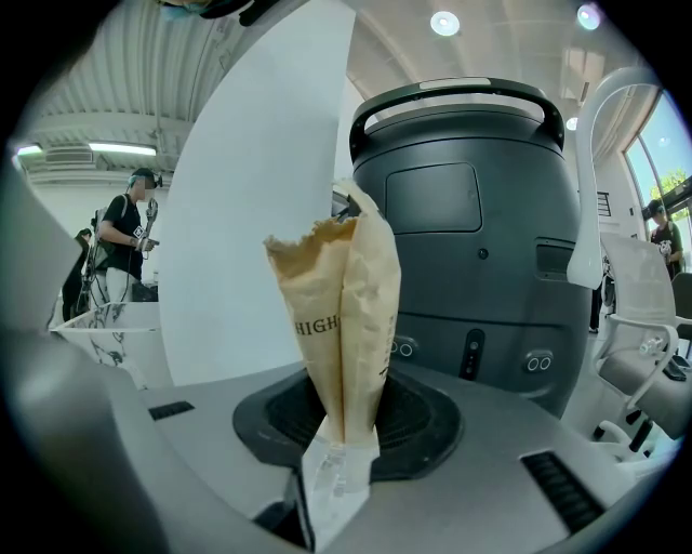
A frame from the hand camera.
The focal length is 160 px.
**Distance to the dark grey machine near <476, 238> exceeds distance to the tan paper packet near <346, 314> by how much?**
The difference in camera distance, the dark grey machine near <476, 238> minus the tan paper packet near <346, 314>, is 140mm.

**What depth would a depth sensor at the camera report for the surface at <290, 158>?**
The estimated depth of the surface at <290, 158> from the camera is 218mm.

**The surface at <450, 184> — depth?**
The scene depth at the surface at <450, 184> is 218mm.

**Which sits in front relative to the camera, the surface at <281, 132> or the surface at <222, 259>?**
Of the surface at <281, 132> and the surface at <222, 259>, the camera is closer to the surface at <222, 259>.

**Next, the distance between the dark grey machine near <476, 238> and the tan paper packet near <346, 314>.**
The distance of the dark grey machine near <476, 238> from the tan paper packet near <346, 314> is about 248mm.

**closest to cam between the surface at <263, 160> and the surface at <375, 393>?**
Between the surface at <263, 160> and the surface at <375, 393>, the lens is nearest to the surface at <375, 393>.

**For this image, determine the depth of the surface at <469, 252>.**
The surface at <469, 252> sits 208mm from the camera.

